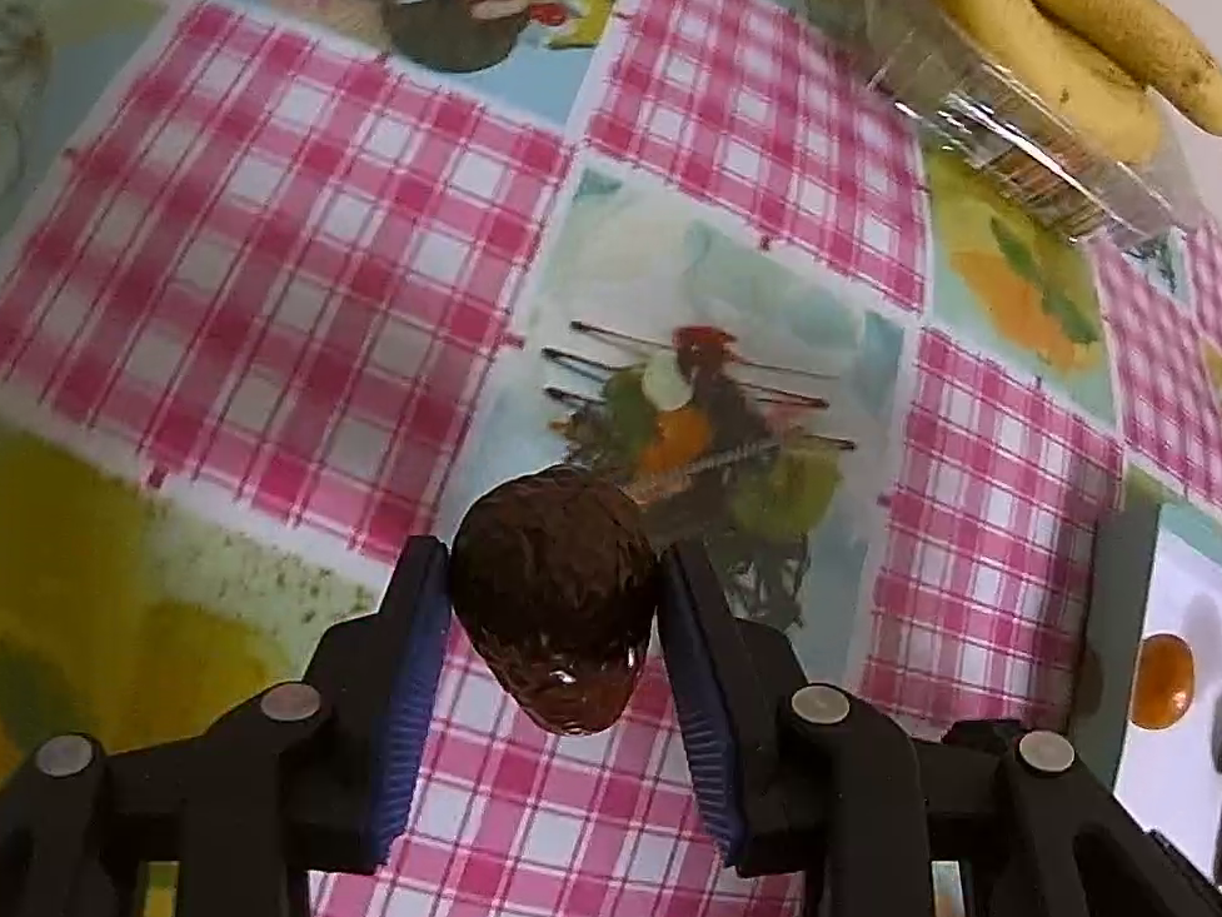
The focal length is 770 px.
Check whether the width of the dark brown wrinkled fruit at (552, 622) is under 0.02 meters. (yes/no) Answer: No
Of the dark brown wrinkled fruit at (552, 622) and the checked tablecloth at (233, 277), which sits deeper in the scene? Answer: My answer is the checked tablecloth.
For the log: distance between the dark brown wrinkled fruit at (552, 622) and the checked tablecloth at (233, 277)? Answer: ~11.5 centimeters
